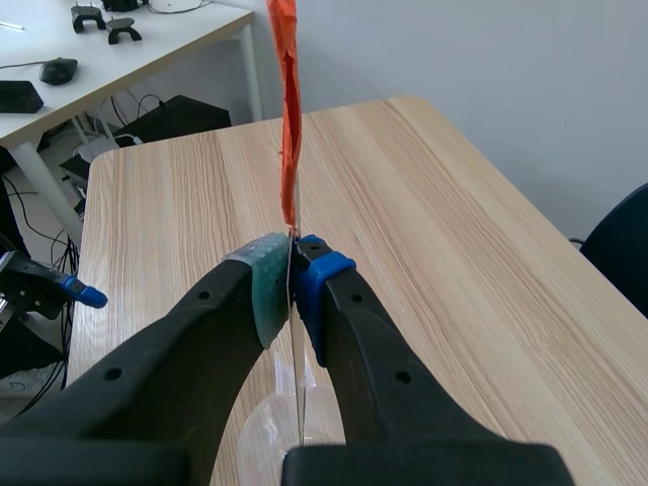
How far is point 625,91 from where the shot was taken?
74.2 cm

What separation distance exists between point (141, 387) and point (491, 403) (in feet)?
1.27

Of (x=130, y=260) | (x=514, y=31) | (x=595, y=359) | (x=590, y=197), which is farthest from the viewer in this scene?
(x=590, y=197)

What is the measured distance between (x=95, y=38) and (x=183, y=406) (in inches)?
46.41

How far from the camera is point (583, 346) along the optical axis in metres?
0.41

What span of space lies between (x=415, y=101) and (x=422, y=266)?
401 mm

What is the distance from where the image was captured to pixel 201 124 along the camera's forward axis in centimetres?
119.8

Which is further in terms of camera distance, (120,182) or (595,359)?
(120,182)

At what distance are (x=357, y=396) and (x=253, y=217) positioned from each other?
1.618ft

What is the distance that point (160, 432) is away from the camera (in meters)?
0.07

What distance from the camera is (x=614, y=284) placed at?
0.57 m

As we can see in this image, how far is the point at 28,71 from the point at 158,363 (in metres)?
1.08

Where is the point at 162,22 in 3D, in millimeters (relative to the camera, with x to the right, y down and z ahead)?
(-444, -577, 1035)

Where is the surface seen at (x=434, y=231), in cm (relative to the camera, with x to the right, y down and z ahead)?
(13.9, -1.3, 52.8)

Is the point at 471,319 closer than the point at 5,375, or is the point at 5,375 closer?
the point at 471,319

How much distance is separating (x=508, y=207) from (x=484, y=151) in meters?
0.48

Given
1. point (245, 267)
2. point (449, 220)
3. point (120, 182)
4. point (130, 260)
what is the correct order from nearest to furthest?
point (245, 267)
point (130, 260)
point (449, 220)
point (120, 182)

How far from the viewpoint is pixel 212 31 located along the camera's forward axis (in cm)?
99.5

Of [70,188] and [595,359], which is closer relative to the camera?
[595,359]

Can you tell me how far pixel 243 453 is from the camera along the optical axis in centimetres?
28.1

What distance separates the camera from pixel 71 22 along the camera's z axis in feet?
3.43

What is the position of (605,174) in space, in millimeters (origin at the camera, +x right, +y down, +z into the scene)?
(604, -145, 857)

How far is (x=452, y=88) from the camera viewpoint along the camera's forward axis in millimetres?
930
